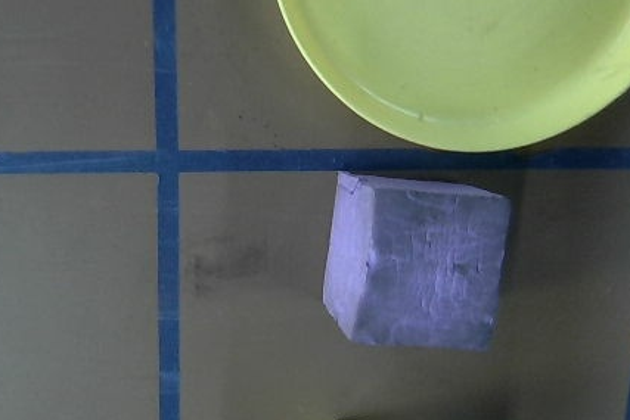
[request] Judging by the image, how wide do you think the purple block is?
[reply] 74 millimetres
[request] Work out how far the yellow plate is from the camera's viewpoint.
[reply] 301 millimetres
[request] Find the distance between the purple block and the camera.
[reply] 267 millimetres
